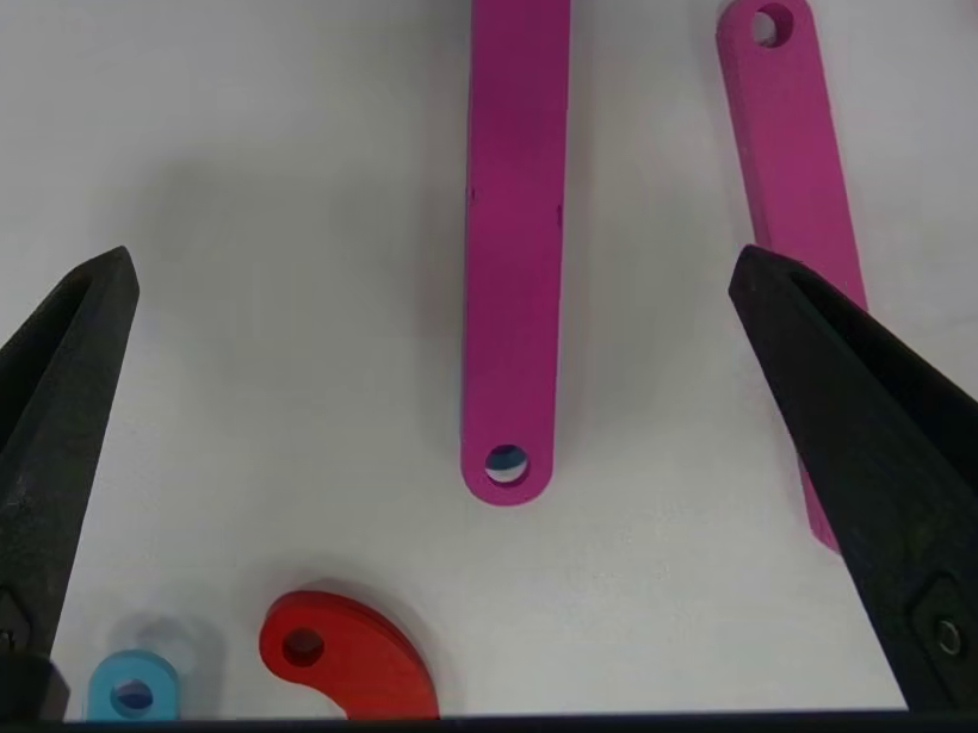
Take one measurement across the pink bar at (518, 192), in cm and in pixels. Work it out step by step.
True size: about 1.9 cm
Edges: (468, 191), (562, 193)
Apparent size = sqrt((562 - 468)^2 + (193 - 191)^2) = 94 px
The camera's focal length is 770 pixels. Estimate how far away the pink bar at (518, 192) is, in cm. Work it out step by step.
Distance from the camera = focal length * true size / apparent size = 770 * 1.9 / 94 = 15.6 cm
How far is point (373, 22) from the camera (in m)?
0.17
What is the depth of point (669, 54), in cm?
16.9
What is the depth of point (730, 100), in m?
0.17
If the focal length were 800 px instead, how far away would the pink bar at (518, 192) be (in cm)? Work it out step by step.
Distance from the camera = focal length * true size / apparent size = 800 * 1.9 / 94 = 16.2 cm
